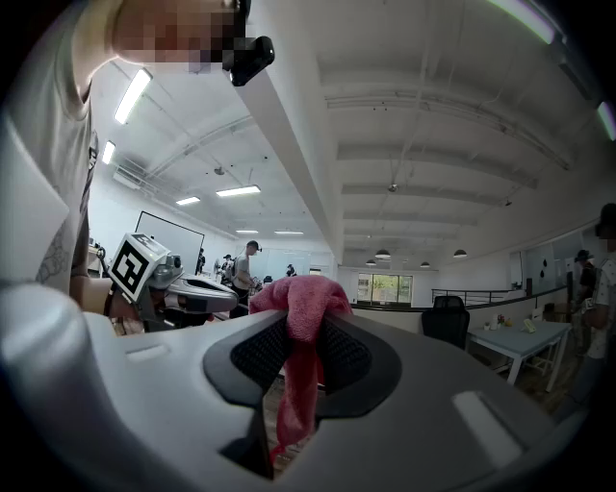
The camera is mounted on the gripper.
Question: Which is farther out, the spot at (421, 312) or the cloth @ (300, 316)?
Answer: Checking the spot at (421, 312) against the cloth @ (300, 316), the farther from the camera turns out to be the spot at (421, 312).

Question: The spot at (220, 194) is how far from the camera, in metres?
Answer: From where the picture was taken, the spot at (220, 194) is about 3.07 m away.

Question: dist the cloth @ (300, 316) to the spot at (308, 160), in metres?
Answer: The vector from the cloth @ (300, 316) to the spot at (308, 160) has a length of 1.33 m.

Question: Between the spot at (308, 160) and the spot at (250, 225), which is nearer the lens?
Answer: Of the spot at (250, 225) and the spot at (308, 160), the lower depth value goes to the spot at (308, 160).

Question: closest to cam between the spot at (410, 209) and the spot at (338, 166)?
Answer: Of the spot at (410, 209) and the spot at (338, 166), nearest the camera position is the spot at (338, 166).

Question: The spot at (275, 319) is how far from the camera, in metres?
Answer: In camera coordinates, the spot at (275, 319) has a depth of 0.08 m.

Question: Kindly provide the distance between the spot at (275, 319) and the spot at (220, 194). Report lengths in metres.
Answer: Measured point to point, the spot at (275, 319) and the spot at (220, 194) are 3.77 m apart.

